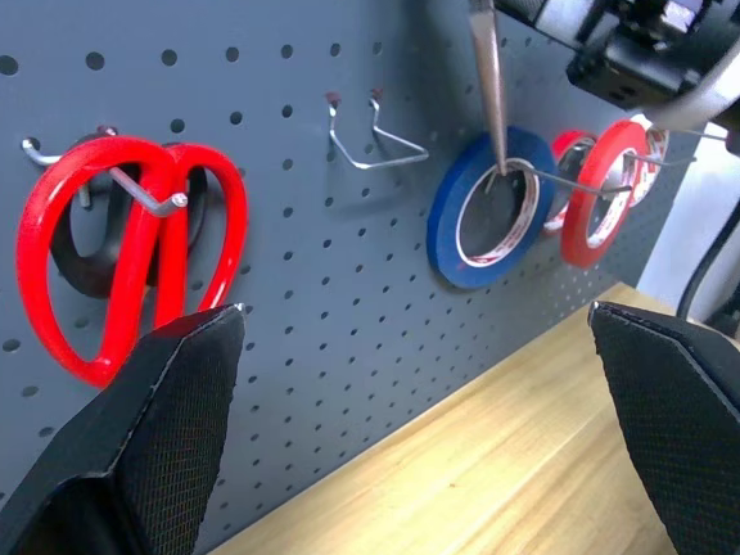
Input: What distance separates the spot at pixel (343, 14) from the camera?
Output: The spot at pixel (343, 14) sits about 21.3 cm away.
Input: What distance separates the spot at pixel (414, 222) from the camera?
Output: The spot at pixel (414, 222) sits about 30.9 cm away.
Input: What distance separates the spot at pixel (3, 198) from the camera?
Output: The spot at pixel (3, 198) sits about 16.7 cm away.
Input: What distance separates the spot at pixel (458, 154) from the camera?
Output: The spot at pixel (458, 154) sits about 30.6 cm away.
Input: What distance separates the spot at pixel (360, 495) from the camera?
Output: The spot at pixel (360, 495) sits about 37.5 cm away.
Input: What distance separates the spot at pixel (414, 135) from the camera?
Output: The spot at pixel (414, 135) sits about 27.2 cm away.
